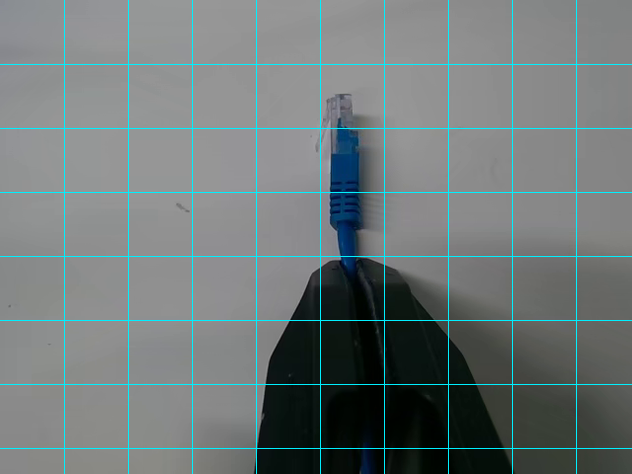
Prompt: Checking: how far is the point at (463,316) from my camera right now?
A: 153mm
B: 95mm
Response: B: 95mm

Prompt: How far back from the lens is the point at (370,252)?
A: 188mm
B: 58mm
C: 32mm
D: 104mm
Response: D: 104mm

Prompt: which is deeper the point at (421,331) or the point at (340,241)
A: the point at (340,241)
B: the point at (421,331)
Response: A: the point at (340,241)

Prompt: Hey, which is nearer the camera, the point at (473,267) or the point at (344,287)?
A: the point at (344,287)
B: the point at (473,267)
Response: A: the point at (344,287)

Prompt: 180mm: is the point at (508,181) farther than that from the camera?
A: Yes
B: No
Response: B: No

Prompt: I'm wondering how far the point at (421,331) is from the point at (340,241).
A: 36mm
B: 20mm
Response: A: 36mm

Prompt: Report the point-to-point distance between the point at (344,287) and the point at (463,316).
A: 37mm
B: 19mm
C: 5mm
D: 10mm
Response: A: 37mm

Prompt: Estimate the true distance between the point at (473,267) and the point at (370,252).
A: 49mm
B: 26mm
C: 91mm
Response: B: 26mm

